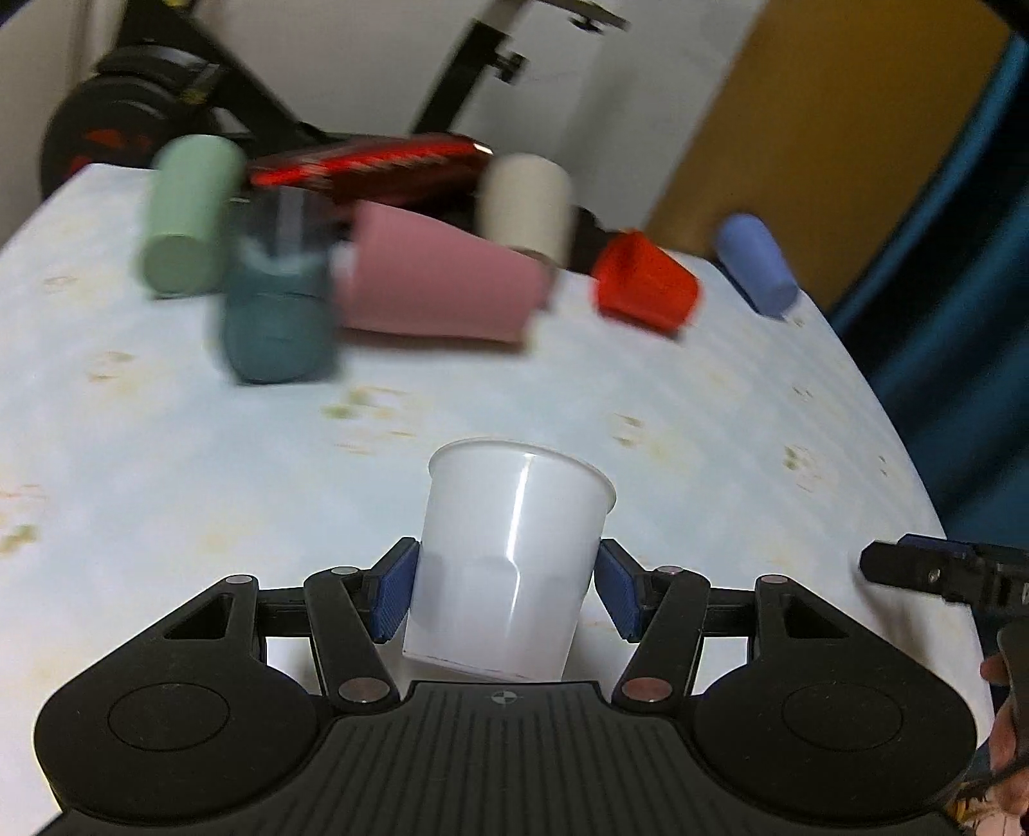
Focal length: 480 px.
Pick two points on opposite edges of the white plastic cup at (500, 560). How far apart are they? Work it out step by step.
True size ≈ 5.0 cm
Opposite edges: (420, 549), (591, 574)
Size in pixels = √((591 - 420)² + (574 - 549)²) = 173 px
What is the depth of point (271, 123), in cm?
56.9
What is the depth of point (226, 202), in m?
0.231
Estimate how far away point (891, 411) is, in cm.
52.2
